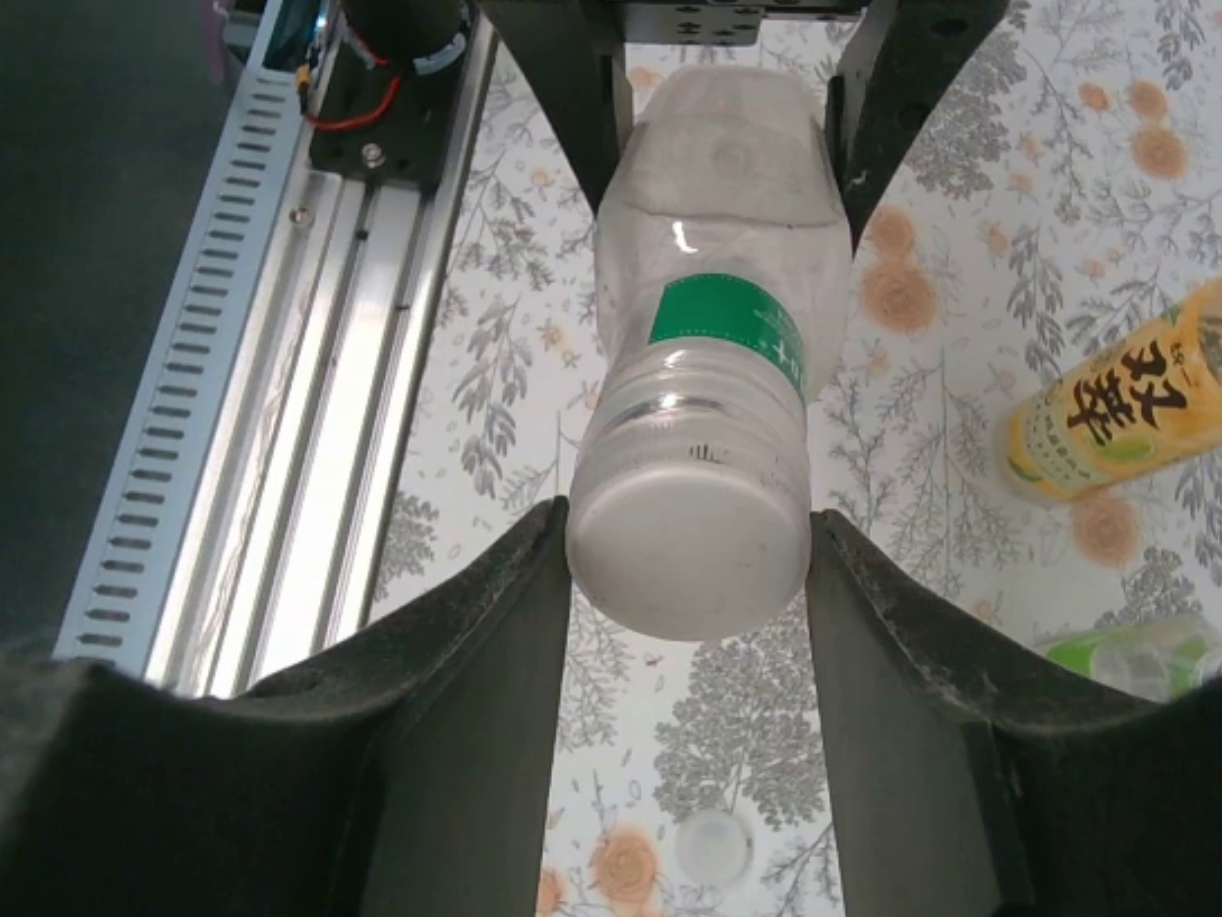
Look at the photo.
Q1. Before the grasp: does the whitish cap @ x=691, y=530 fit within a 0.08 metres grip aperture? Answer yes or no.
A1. yes

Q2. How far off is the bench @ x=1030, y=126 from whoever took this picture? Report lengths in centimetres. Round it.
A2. 57 centimetres from the camera.

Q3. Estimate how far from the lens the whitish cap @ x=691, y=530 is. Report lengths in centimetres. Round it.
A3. I'd estimate 13 centimetres.

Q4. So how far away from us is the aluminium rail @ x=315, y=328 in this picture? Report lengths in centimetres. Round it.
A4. That's 46 centimetres.

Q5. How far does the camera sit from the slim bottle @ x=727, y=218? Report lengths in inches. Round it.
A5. I'd say 8 inches.

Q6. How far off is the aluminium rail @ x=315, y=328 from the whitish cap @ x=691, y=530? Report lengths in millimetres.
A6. Close to 385 millimetres.

